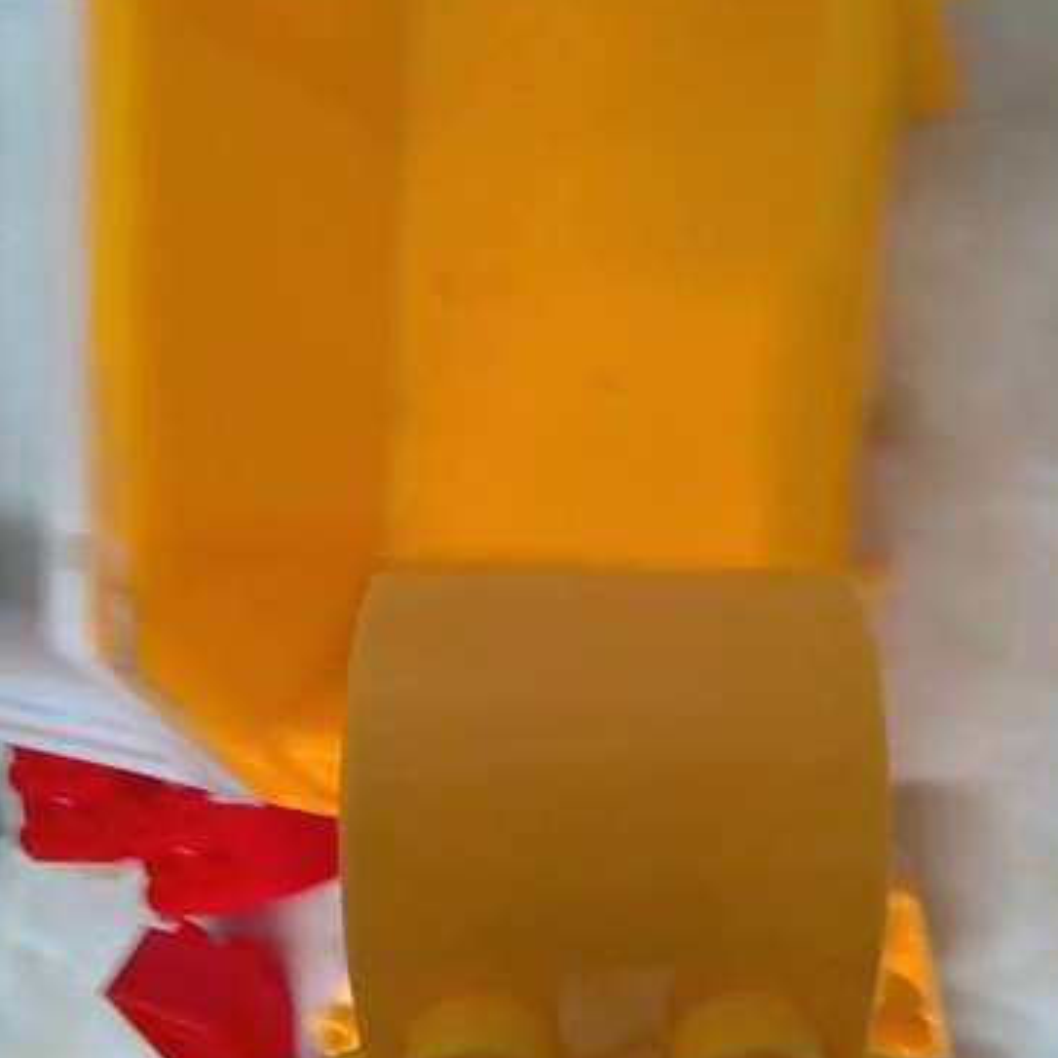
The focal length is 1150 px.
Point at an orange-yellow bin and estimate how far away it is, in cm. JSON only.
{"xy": [486, 258], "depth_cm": 23.3}
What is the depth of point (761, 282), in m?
0.216
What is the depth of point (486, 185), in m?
0.230
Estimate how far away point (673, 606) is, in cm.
7.9
